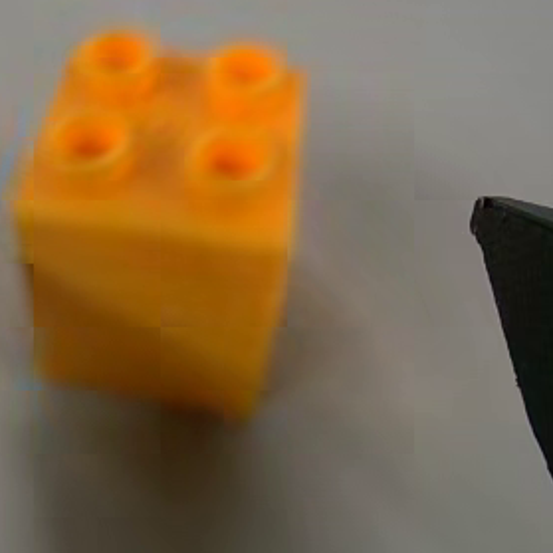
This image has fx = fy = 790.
Q: Figure out the length of the orange-yellow cube. Use inches. Reply in plain English.
A: It's about 1.9 inches long.
Q: Teleop here, how wide is the orange-yellow cube so I can set the jaws? Use inches. Reply in plain English.
A: Just about 1.3 inches.
